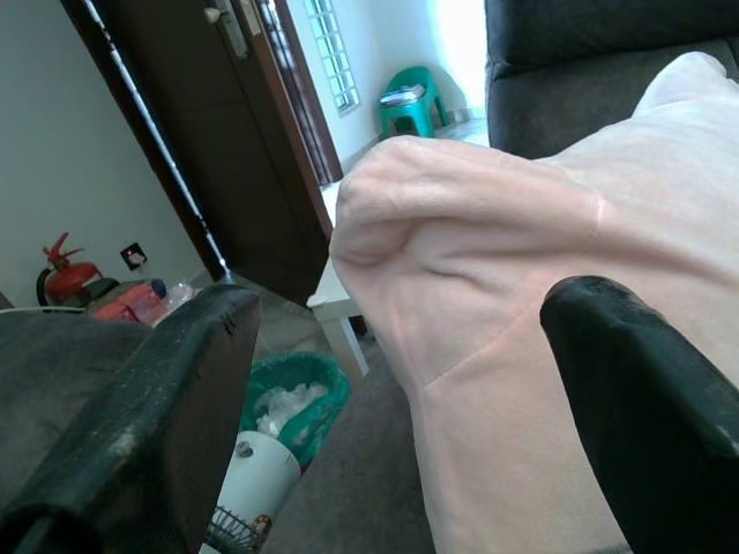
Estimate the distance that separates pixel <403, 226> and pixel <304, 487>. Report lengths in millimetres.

Somewhere around 255 millimetres.

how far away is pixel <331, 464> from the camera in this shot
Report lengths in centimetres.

That's 37.1 centimetres.

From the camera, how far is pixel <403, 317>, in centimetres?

It's 22.4 centimetres away.

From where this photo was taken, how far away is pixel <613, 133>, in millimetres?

That's 287 millimetres.

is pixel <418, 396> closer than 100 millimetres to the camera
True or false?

false

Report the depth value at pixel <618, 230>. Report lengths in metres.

Roughly 0.193 metres from the viewpoint.

